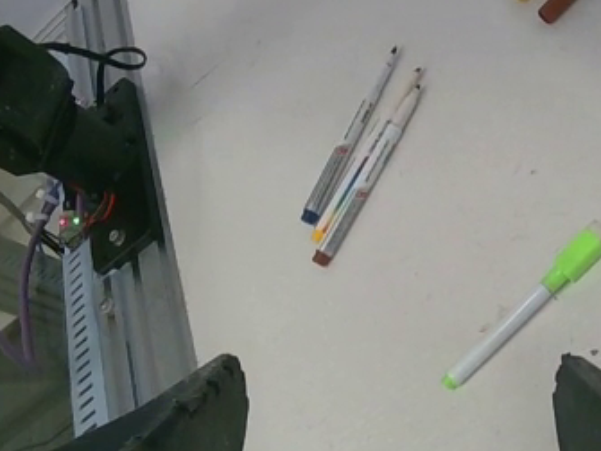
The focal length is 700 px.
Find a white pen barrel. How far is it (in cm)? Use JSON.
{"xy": [539, 297], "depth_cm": 35.0}
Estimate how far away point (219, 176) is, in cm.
52.7
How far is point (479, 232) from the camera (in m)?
0.390
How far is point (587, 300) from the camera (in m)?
0.343
